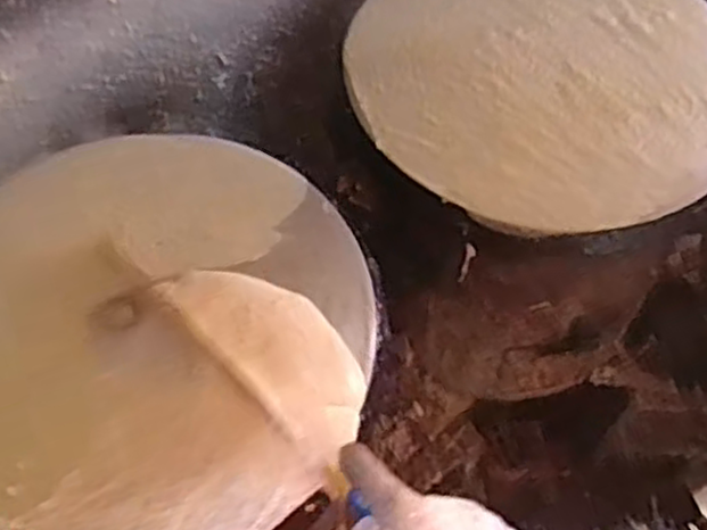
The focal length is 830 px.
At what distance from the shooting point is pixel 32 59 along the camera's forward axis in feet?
2.718

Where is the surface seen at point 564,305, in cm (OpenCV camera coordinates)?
(21.2, 3.9, 85.0)

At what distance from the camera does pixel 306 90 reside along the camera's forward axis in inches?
43.58

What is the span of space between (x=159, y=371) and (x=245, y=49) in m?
0.489

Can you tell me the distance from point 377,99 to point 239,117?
13.24 inches

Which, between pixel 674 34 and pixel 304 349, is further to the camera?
pixel 674 34

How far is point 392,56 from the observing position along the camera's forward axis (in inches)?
32.20

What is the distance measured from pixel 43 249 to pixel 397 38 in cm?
40.4

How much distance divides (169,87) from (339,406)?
1.668 feet

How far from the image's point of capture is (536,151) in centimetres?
74.7

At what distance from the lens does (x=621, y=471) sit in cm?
151.9

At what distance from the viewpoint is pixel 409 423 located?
41.02 inches

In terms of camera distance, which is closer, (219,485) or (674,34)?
(219,485)

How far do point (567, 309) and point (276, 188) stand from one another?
33.7 cm

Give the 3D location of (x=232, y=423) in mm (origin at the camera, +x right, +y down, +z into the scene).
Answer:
(-91, 116, 633)

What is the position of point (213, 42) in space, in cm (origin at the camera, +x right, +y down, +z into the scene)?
(-16.6, -26.4, 95.9)

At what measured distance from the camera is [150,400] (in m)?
0.651

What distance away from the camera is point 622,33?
2.733ft

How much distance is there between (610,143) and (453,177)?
15.1 centimetres

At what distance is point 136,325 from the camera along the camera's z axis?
660 millimetres
